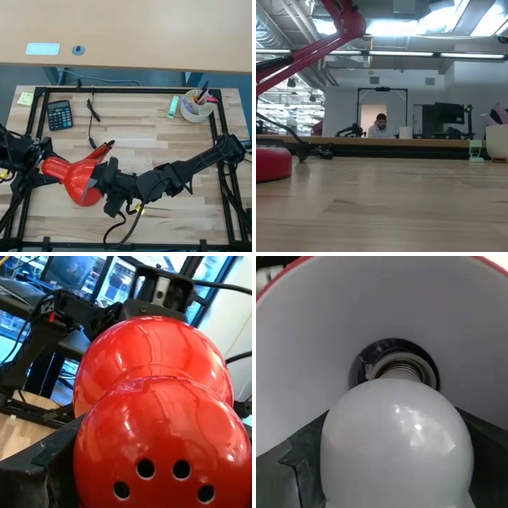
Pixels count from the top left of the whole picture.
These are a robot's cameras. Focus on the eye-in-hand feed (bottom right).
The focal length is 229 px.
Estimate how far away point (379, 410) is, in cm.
7.7
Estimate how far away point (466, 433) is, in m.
0.08
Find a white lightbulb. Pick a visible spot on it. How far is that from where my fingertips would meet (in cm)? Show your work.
Where the fingertips would meet: pixel (391, 421), depth ≈ 10.9 cm
White lightbulb: pixel (399, 445), depth ≈ 7.2 cm
Forward = object depth − fingertip depth = 7.2 − 10.9 = -3.7 cm
Right of the fingertips ≈ -0.1 cm
Down from the fingertips ≈ 0.1 cm
Distance = √(forward² + right² + down²) = √((-3.7)² + (-0.1)² + 0.1²) = 3.7 cm
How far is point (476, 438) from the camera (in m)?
0.09
